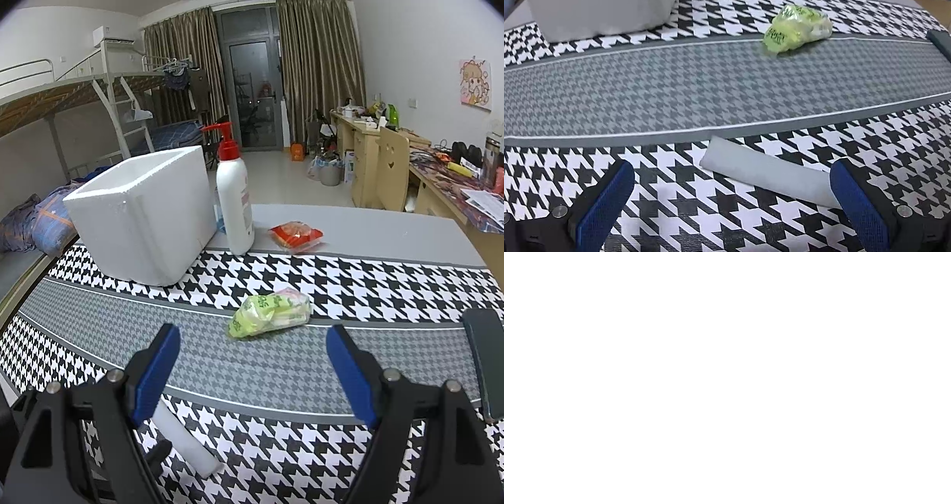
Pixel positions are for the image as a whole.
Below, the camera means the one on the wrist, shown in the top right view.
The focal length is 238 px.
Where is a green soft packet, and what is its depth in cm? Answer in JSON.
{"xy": [797, 29], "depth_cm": 21.9}
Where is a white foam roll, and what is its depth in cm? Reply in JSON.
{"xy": [768, 176], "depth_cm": 14.0}
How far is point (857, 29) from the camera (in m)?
0.280
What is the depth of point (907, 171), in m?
0.144
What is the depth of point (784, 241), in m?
0.116
